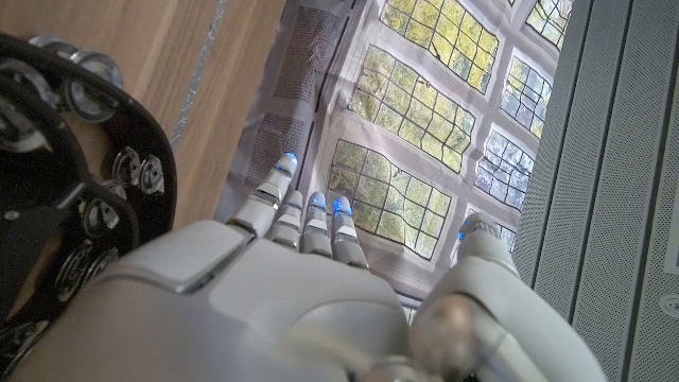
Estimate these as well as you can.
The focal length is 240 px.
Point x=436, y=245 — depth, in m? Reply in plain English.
Roughly 0.612 meters from the viewpoint.

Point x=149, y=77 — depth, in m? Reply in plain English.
Roughly 0.209 meters from the viewpoint.

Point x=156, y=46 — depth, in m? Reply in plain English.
Roughly 0.206 meters from the viewpoint.

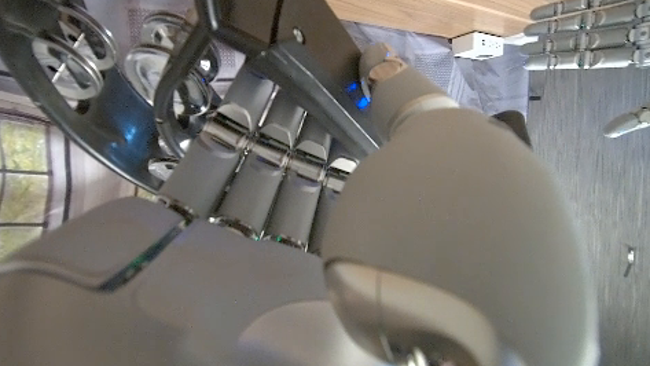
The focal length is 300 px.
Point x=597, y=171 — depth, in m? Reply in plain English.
Roughly 1.626 meters from the viewpoint.

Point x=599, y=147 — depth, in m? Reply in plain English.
Roughly 1.606 meters from the viewpoint.

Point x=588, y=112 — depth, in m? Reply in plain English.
Roughly 1.622 meters from the viewpoint.

